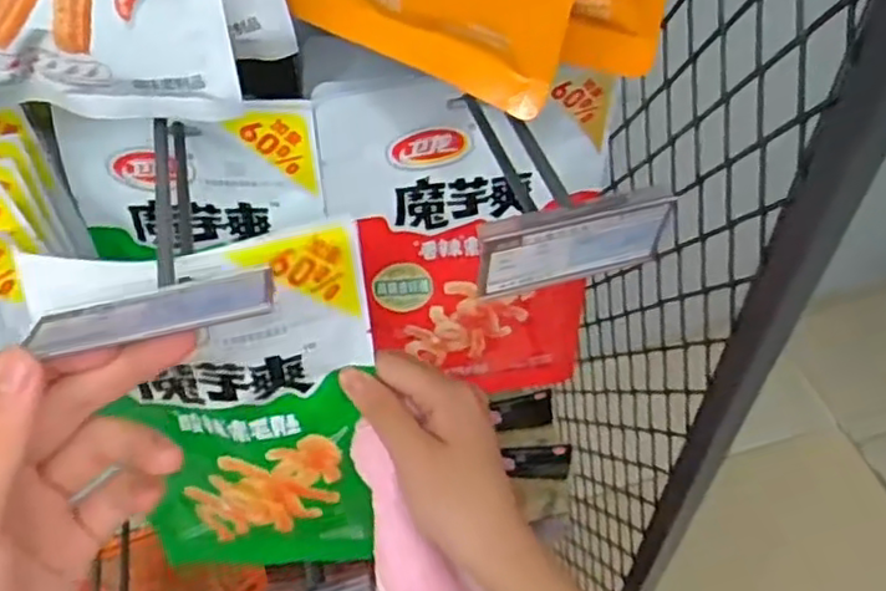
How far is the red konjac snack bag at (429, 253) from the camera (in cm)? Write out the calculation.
Endpoints: (451, 87), (451, 373)
Real size ≈ 18.1 cm
Size in pixels = 373 − 87 = 286 px
Focal length ≈ 780 px
Depth = focal length × real size / size in pixels = 780 × 18.1 / 286 = 49.4 cm
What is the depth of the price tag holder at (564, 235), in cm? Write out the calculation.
Endpoints: (480, 262), (674, 217)
Real size ≈ 8.2 cm
Size in pixels = √((674 − 480)² + (262 − 217)²) = 199 px
Depth = focal length × real size / size in pixels = 780 × 8.2 / 199 = 32.1 cm
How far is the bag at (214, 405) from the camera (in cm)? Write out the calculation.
Endpoints: (30, 317), (370, 319)
Real size ≈ 17.6 cm
Size in pixels = √((370 − 30)² + (319 − 317)²) = 340 px
Depth = focal length × real size / size in pixels = 780 × 17.6 / 340 = 40.4 cm
